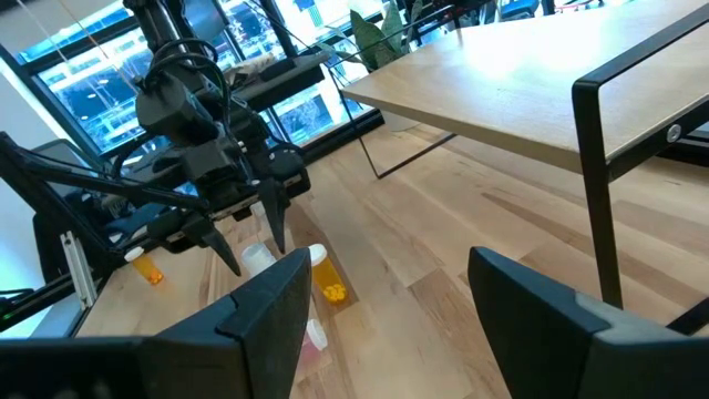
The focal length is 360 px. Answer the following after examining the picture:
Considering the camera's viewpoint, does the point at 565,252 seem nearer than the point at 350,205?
Yes

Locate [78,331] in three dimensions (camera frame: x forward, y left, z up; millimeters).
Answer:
(542, 435, -201)

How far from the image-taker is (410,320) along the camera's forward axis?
30.6 centimetres

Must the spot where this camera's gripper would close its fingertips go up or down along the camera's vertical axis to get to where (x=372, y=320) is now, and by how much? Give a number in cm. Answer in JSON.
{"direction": "down", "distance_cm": 9.0}

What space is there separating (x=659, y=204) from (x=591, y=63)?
158 millimetres

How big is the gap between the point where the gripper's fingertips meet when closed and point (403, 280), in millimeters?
248

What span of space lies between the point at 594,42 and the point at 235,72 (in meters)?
1.074

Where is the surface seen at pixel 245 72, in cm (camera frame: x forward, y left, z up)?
(112.5, 36.7, 40.4)

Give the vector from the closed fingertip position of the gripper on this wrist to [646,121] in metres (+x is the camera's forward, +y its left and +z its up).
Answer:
(0.046, -0.115, 0.053)

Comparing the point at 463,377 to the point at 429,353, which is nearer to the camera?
the point at 463,377

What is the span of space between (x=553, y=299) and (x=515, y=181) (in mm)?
370

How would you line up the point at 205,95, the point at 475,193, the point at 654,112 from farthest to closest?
the point at 475,193, the point at 205,95, the point at 654,112

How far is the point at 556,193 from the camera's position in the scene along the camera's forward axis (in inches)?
14.37

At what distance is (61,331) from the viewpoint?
1.840 feet

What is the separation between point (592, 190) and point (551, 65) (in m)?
0.138

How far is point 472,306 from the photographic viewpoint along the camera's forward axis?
0.292m

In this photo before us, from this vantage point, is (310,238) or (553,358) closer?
(553,358)

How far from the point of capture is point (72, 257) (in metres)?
0.638

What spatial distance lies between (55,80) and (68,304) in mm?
3184

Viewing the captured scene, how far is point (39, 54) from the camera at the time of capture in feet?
9.056

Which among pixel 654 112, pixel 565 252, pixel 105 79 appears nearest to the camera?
pixel 654 112

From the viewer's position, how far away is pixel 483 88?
0.872 ft

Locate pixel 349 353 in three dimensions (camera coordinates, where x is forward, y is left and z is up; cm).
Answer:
(30.2, 1.0, -12.9)

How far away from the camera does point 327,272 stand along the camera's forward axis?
13.41 inches

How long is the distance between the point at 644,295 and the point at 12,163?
853 millimetres

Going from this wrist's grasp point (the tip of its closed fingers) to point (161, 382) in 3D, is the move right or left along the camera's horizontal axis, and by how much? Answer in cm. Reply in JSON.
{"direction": "left", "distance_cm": 3.2}

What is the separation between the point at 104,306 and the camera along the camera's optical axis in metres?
0.579
